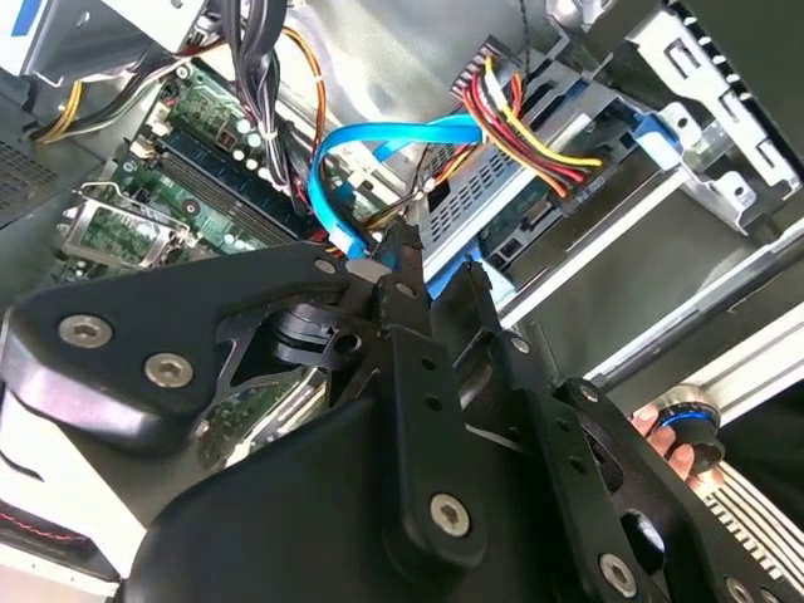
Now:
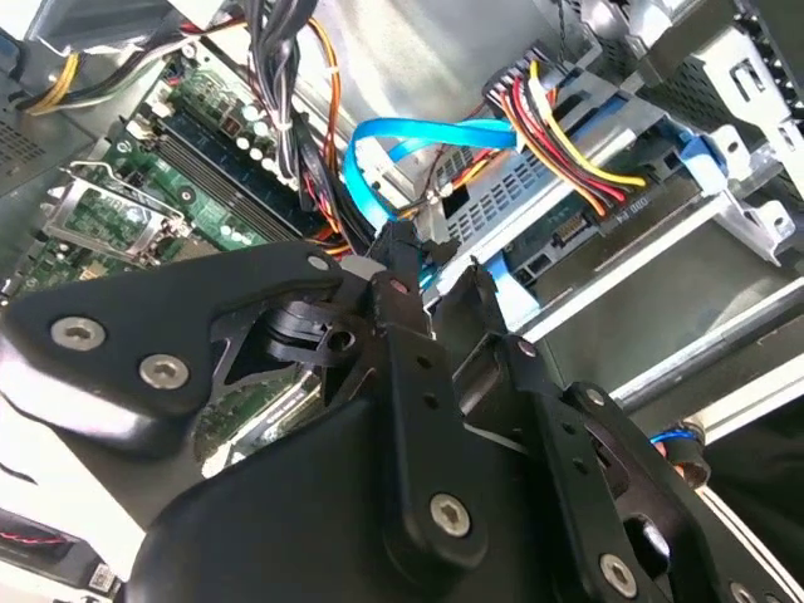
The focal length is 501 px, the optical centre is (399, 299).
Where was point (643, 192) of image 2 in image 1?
[599, 172]
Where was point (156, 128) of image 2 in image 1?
[157, 147]
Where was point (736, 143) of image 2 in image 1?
[685, 119]
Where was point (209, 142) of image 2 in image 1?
[207, 156]
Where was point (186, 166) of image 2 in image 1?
[187, 180]
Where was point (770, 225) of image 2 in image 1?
[731, 195]
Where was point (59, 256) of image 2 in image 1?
[78, 273]
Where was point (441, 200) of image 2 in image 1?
[426, 195]
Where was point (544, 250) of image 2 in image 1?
[514, 235]
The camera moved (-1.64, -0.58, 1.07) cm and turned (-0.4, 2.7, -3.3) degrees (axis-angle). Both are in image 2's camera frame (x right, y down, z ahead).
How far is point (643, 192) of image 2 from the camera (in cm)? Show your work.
Match in image 1: (599, 172)
Lens distortion: small
Without the rotation = (599, 172) rotated by (0.4, -2.7, 3.3) degrees = (579, 181)
Disparity in x = 579 − 643 = -64 px
Pixels from centre = 579 − 399 = 180 px
Depth = (focal length × move right − pixels from centre × move ahead) / disparity = (501 × (-1.64) − 180 × 1.07) / (-64) = (-821.64 − 192.6) / (-64) = -1014.24 / (-64) = 15.8 cm
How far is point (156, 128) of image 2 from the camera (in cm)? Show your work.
Match in image 1: (157, 147)
Lens distortion: small
Without the rotation = (157, 147) rotated by (0.4, -2.7, 3.3) degrees = (136, 125)
Disparity in x = 136 − 156 = -20 px
Pixels from centre = 136 − 399 = -263 px
Depth = (focal length × move right − pixels from centre × move ahead) / disparity = (501 × (-1.64) − (-263) × 1.07) / (-20) = (-821.64 − (-281.41)) / (-20) = -540.23 / (-20) = 27.0 cm
